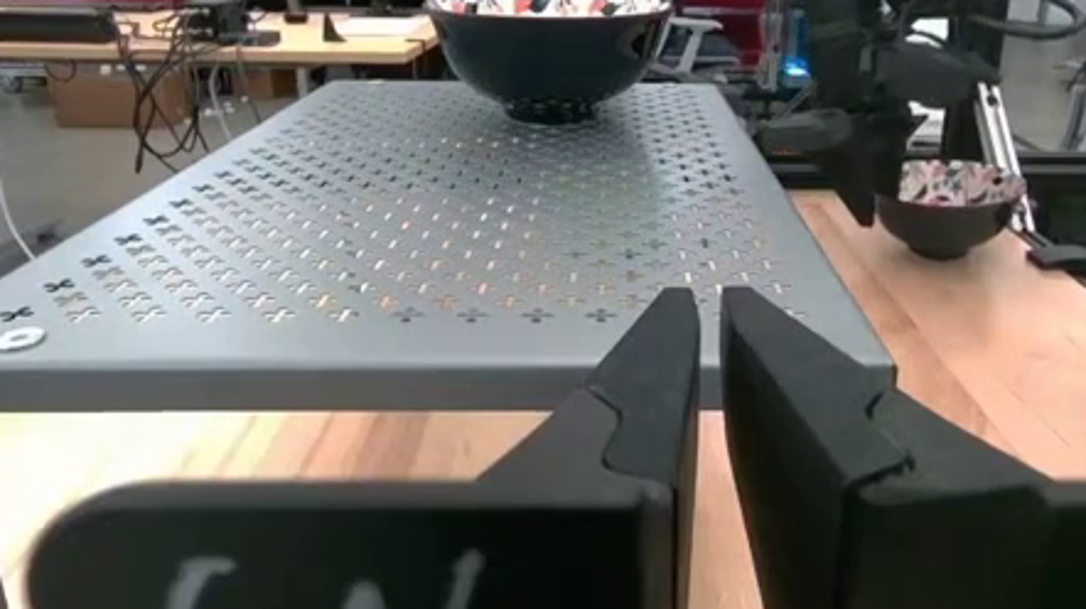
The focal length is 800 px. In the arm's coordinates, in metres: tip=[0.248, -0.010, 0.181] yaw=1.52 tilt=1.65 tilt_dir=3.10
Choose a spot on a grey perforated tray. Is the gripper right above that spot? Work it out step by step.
Grey perforated tray: at (406, 256)
Where the gripper would land: (696, 589)
Gap right in the image ≈ -0.079 m
Gap up in the image ≈ 0.121 m
Image right, in the arm's axes = (cos(yaw), sin(yaw)) = (cos(1.52), sin(1.52)) = (0.051, 0.999)
Image up, in the arm's axes = (-sin(yaw), cos(yaw)) = (-0.999, 0.051)
Move = gap right × image right + gap up × image up = -0.079 × (0.051, 0.999) + 0.121 × (-0.999, 0.051) = (-0.125, -0.073) m
Target = tip + move = (0.248, -0.010) + (-0.125, -0.073) = (0.123, -0.083) m
Distance to move = √((-0.125)² + (-0.073)²) = 0.145 m
Lined up (within 0.02 m)? 0.145 ≥ 0.02, so no
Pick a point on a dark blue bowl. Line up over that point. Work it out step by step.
Dark blue bowl: at (549, 62)
Where the gripper would land: (696, 589)
Gap right in the image ≈ -0.053 m
Gap up in the image ≈ 0.253 m
Image right, in the arm's axes = (cos(yaw), sin(yaw)) = (cos(1.52), sin(1.52)) = (0.051, 0.999)
Image up, in the arm's axes = (-sin(yaw), cos(yaw)) = (-0.999, 0.051)
Move = gap right × image right + gap up × image up = -0.053 × (0.051, 0.999) + 0.253 × (-0.999, 0.051) = (-0.255, -0.040) m
Target = tip + move = (0.248, -0.010) + (-0.255, -0.040) = (-0.007, -0.050) m
Distance to move = √((-0.255)² + (-0.040)²) = 0.258 m
Lined up before the move (within 0.02 m)? 0.258 ≥ 0.02, so no
